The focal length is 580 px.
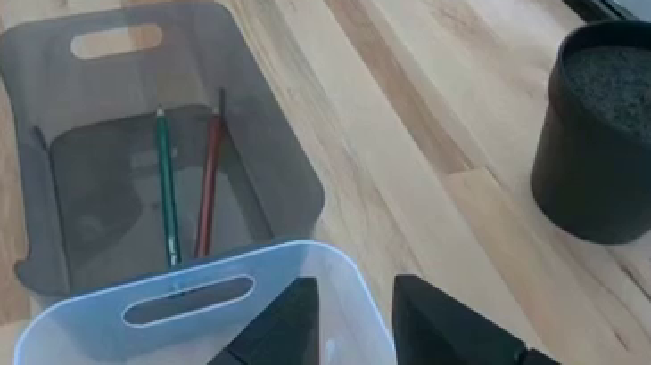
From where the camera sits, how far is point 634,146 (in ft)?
0.991

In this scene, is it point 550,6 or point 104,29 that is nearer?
point 104,29

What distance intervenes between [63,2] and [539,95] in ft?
1.340

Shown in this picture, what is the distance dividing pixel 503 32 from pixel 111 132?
1.139ft

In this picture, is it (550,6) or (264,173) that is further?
(550,6)

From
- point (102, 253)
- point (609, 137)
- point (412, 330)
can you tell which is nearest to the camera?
point (412, 330)

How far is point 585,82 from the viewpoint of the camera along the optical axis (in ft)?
1.136

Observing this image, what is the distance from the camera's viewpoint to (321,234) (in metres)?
0.359

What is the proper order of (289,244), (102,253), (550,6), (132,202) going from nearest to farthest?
(289,244)
(102,253)
(132,202)
(550,6)

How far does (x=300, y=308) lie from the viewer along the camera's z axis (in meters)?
0.089

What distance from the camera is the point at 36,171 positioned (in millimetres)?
341

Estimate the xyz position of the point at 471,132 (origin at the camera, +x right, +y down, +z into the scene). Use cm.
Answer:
(10.8, -3.7, 43.5)

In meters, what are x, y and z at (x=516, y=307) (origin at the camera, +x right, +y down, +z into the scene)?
(0.110, 0.073, 0.339)

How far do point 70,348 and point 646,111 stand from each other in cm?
32.7

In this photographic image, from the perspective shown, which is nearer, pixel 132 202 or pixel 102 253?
pixel 102 253

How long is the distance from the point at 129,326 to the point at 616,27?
333mm

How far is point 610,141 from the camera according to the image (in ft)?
1.015

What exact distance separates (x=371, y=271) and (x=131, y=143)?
0.606ft

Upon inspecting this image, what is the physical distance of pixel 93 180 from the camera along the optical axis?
36.7 centimetres

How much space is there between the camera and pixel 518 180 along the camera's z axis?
406 millimetres

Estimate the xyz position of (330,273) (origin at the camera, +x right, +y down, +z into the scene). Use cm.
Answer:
(0.2, 4.1, 26.3)

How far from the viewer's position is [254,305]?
28.5 centimetres

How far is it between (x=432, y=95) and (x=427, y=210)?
4.66 inches
